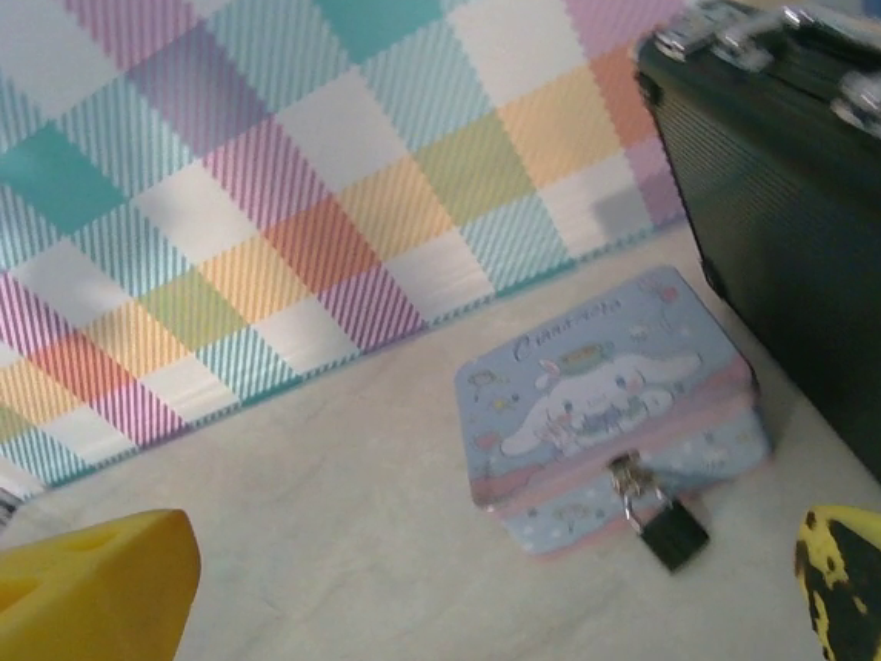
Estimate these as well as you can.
How wide is the padlock where the fingers would close on it in centimeters? Leave out the unit.
2.6

Longest visible extent of the padlock in centimeters? Leave out the unit.
7.0

